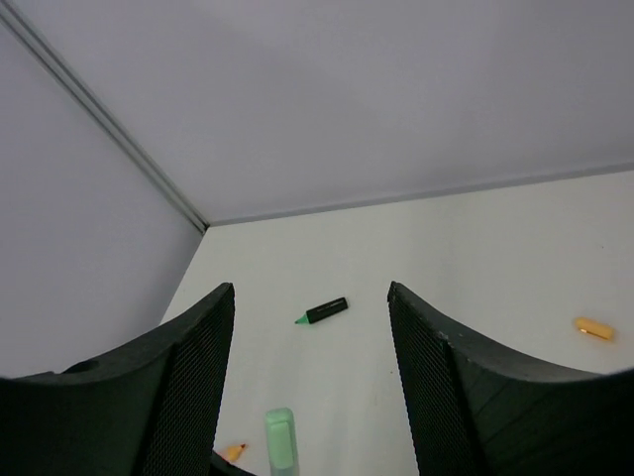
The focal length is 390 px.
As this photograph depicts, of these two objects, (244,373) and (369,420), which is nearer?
(369,420)

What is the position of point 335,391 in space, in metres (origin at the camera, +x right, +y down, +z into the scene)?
(0.031, 0.232, 0.589)

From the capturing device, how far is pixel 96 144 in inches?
32.30

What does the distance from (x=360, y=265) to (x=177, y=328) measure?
642 millimetres

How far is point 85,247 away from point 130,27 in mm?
428

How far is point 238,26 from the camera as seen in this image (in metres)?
0.618

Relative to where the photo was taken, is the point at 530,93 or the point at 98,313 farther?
the point at 98,313

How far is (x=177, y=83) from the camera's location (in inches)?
28.77

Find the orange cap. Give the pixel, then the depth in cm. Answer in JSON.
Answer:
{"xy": [594, 328], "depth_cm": 48.2}

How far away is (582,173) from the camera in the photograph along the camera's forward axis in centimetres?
67.3

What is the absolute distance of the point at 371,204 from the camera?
33.07 inches

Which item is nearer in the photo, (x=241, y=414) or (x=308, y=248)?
(x=241, y=414)

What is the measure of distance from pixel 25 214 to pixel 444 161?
0.774 m

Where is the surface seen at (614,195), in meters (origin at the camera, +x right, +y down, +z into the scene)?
(0.473, -0.068, 0.605)

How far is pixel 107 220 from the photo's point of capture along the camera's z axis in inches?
32.75

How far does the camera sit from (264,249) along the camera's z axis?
0.873m

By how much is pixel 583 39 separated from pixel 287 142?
502 millimetres

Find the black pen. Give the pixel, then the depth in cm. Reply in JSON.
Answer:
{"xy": [324, 312], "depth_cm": 67.6}

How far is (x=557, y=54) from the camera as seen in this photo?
54.5cm
